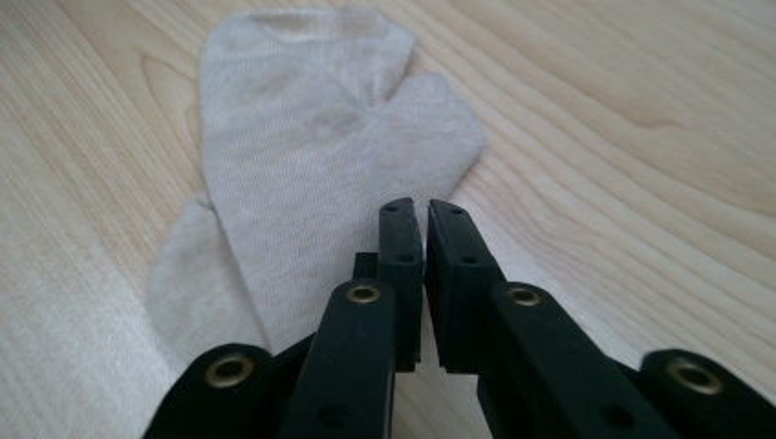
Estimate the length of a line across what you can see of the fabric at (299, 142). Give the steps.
Actual size ≈ 12.9 cm
Edges: (148, 294), (408, 34)
Size in pixels = √((408 - 148)² + (294 - 34)²) = 368 px
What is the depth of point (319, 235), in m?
0.098
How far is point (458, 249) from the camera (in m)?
0.082
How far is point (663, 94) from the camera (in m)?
0.154
